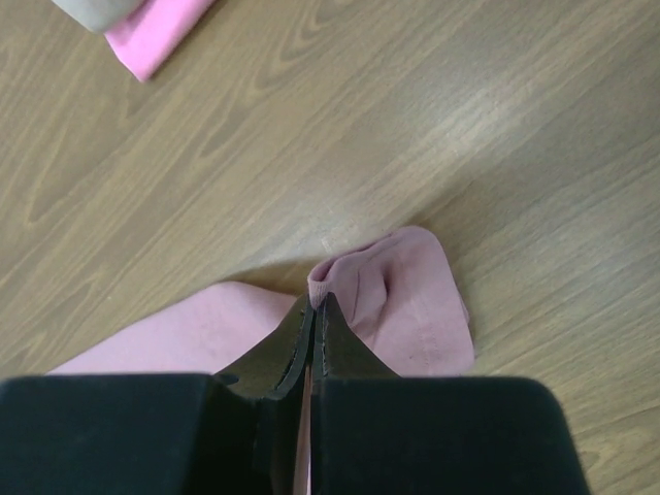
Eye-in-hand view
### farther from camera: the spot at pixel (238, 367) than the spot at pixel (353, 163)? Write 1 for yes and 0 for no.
0

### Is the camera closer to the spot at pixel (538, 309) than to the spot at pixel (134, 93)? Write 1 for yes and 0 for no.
1

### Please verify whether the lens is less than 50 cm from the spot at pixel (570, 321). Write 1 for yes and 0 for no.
1

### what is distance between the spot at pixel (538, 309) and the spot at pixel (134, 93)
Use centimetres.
28.8

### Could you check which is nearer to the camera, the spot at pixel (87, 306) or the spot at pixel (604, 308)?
spot at pixel (604, 308)

